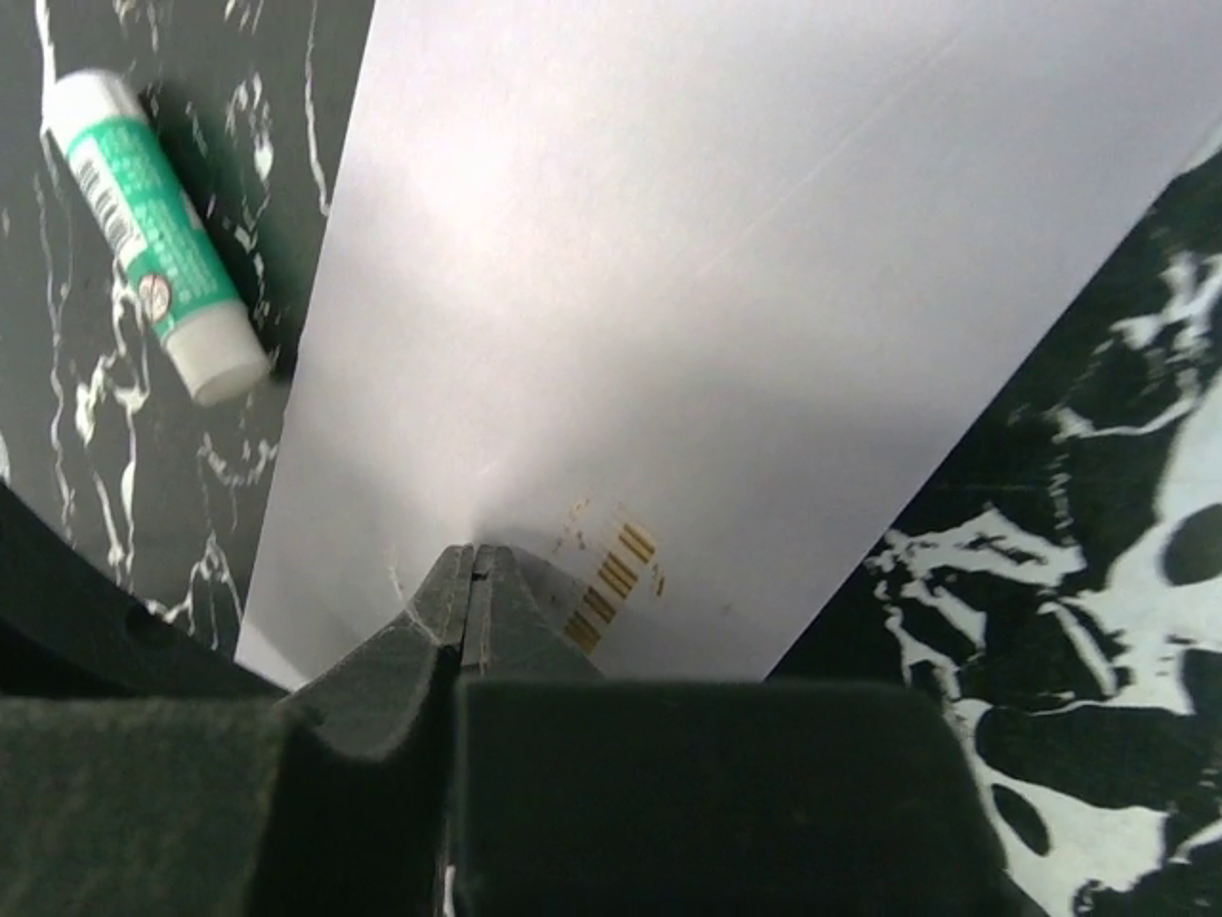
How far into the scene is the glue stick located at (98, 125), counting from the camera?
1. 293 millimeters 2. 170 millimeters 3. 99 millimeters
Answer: 2
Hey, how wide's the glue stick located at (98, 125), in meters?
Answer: 0.019 meters
